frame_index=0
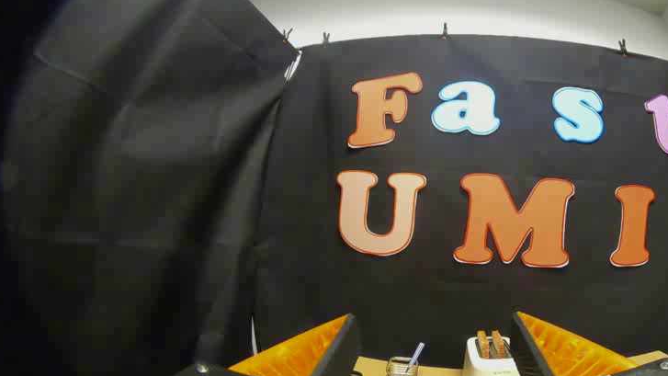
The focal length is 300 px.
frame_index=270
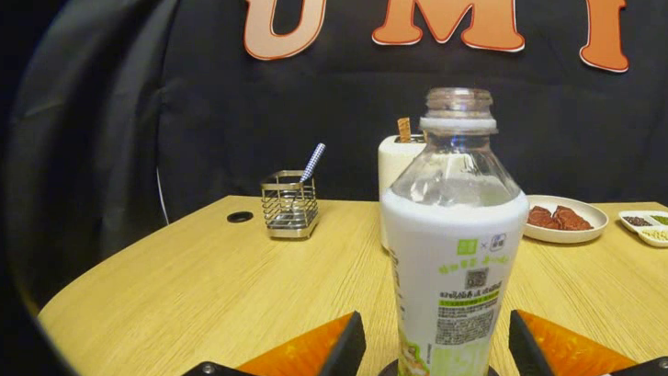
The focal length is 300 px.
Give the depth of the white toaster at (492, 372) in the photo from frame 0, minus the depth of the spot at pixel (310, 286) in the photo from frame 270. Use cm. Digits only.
10.6

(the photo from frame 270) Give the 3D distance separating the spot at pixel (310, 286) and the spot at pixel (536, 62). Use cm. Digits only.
64.1

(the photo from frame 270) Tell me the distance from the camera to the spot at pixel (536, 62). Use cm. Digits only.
48.3

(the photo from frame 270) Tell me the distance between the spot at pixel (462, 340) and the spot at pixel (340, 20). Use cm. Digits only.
71.0

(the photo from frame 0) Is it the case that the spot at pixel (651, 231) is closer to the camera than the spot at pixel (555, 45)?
Yes.

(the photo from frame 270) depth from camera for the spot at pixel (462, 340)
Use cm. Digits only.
10.0

